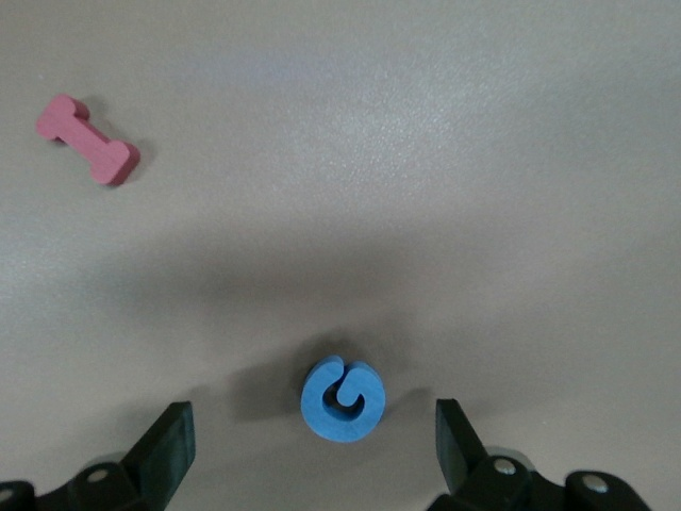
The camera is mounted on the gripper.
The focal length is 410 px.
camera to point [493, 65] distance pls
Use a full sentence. The distance from the camera to point [493, 65] comes out to 14.5 centimeters.
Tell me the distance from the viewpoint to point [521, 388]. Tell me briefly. Looking through the camera, point [521, 388] is about 16.1 centimeters away.
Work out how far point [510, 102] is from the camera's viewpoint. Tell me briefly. Point [510, 102] appears at a camera distance of 14.7 centimeters.
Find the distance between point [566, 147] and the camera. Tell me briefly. Along the camera's viewing axis, point [566, 147] is 14.9 centimeters out.
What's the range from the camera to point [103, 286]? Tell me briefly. Point [103, 286] sits 15.6 centimeters from the camera.
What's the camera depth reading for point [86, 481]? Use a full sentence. Relative to the camera, point [86, 481] sits at a depth of 10.0 centimeters.
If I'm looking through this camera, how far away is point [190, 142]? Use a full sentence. Seen from the camera, point [190, 142] lies at a depth of 14.9 centimeters.
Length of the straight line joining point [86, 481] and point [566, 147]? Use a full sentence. The real-world distance between point [86, 481] and point [566, 147] is approximately 18.0 centimeters.
